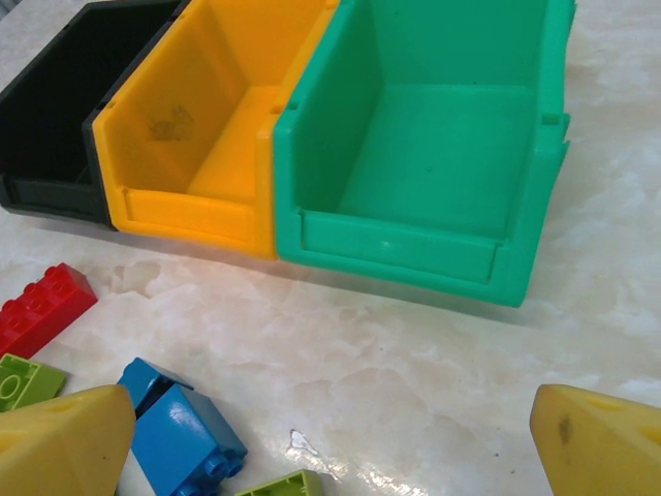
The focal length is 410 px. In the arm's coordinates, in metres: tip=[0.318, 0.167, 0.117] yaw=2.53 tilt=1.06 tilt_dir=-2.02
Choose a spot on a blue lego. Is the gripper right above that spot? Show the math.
Blue lego: at (187, 448)
Where the gripper would land: (396, 459)
Gap right in the picture ≈ -0.085 m
Gap up in the picture ≈ 0.003 m
Picture right, in the arm's axes = (cos(yaw), sin(yaw)) = (cos(2.53), sin(2.53)) = (-0.819, 0.574)
Picture up, in the arm's axes = (-sin(yaw), cos(yaw)) = (-0.574, -0.819)
Move = gap right * picture right + gap up * picture up = -0.085 * (-0.819, 0.574) + 0.003 * (-0.574, -0.819) = (0.068, -0.051) m
New position = tip + move = (0.318, 0.167) + (0.068, -0.051) = (0.386, 0.116) m
Distance to move = sqrt(0.068^2 + (-0.051)^2) = 0.085 m
Lined up (within 0.02 m)? 0.085 >= 0.02, so no
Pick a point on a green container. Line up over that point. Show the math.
Green container: at (418, 138)
Where the gripper would land: (396, 459)
Gap right in the picture ≈ 0.034 m
Gap up in the picture ≈ 0.187 m
Picture right, in the arm's axes = (cos(yaw), sin(yaw)) = (cos(2.53), sin(2.53)) = (-0.819, 0.574)
Picture up, in the arm's axes = (-sin(yaw), cos(yaw)) = (-0.574, -0.819)
Move = gap right * picture right + gap up * picture up = 0.034 * (-0.819, 0.574) + 0.187 * (-0.574, -0.819) = (-0.135, -0.134) m
New position = tip + move = (0.318, 0.167) + (-0.135, -0.134) = (0.183, 0.033) m
Distance to move = sqrt((-0.135)^2 + (-0.134)^2) = 0.190 m
Lined up before moving (within 0.02 m)? 0.190 >= 0.02, so no
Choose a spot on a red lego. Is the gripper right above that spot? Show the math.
Red lego: at (52, 302)
Where the gripper would land: (396, 459)
Gap right in the picture ≈ -0.208 m
Gap up in the picture ≈ 0.093 m
Picture right, in the arm's axes = (cos(yaw), sin(yaw)) = (cos(2.53), sin(2.53)) = (-0.819, 0.574)
Picture up, in the arm's axes = (-sin(yaw), cos(yaw)) = (-0.574, -0.819)
Move = gap right * picture right + gap up * picture up = -0.208 * (-0.819, 0.574) + 0.093 * (-0.574, -0.819) = (0.117, -0.196) m
New position = tip + move = (0.318, 0.167) + (0.117, -0.196) = (0.435, -0.029) m
Distance to move = sqrt(0.117^2 + (-0.196)^2) = 0.228 m
Lined up (within 0.02 m)? 0.228 >= 0.02, so no
